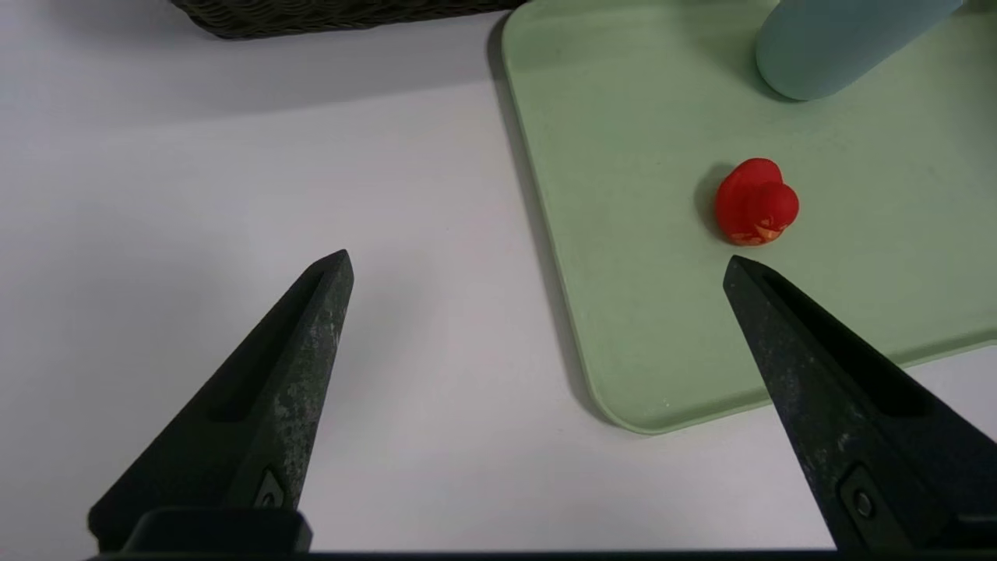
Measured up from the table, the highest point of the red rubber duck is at 4 centimetres.
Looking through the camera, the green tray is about 32 centimetres away.
